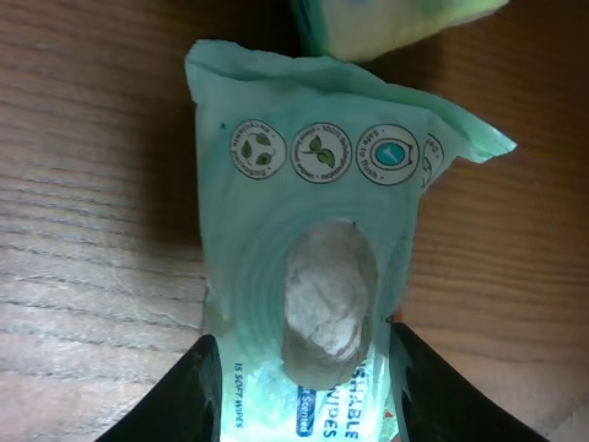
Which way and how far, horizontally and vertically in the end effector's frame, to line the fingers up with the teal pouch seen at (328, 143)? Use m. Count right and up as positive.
0.008, 0.050
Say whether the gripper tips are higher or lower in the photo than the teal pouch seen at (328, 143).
lower
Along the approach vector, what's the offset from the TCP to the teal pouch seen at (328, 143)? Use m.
0.013
